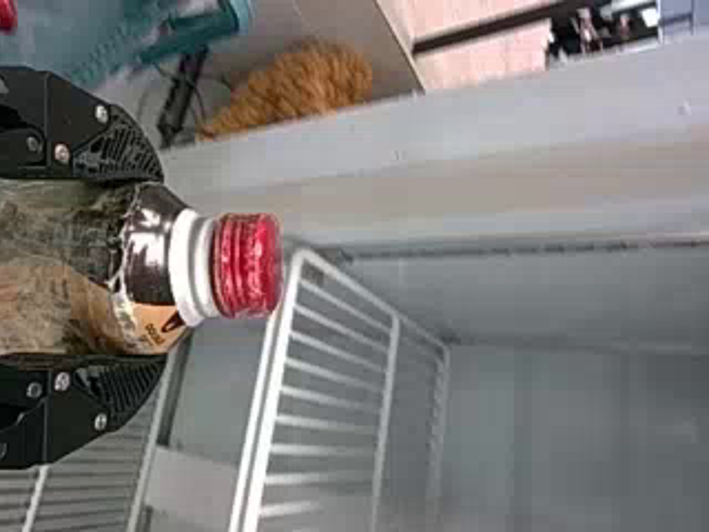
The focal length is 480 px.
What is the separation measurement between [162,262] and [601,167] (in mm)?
167

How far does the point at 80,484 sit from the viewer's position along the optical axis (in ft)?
2.020

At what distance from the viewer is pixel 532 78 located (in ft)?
0.682

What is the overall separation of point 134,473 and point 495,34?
1142 mm

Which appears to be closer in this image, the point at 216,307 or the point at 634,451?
the point at 216,307

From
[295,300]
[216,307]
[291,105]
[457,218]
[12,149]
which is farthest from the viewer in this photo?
[291,105]

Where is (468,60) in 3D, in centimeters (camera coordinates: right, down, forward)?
(38.0, -69.1, 164.4)

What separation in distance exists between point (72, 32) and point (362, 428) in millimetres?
340

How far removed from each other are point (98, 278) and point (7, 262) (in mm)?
32

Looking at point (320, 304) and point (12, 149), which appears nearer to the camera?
point (12, 149)

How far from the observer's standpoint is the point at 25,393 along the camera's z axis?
107 mm

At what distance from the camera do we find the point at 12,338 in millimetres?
143

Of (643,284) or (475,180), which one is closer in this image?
(475,180)

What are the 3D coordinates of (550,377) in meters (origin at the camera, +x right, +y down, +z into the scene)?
(0.207, 0.119, 0.529)

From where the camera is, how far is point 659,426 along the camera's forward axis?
1.560 feet

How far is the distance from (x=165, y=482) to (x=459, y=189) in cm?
68.0

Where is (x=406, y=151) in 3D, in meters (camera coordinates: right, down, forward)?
(0.023, -0.051, 0.219)

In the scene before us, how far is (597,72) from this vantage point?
196 mm

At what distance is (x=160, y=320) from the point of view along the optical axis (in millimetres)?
143

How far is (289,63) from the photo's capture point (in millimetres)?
1067

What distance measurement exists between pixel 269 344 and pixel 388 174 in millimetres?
122

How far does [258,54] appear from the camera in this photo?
1.191 m

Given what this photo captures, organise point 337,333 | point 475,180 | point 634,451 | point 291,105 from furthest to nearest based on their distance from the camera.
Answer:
point 291,105 > point 634,451 > point 337,333 > point 475,180
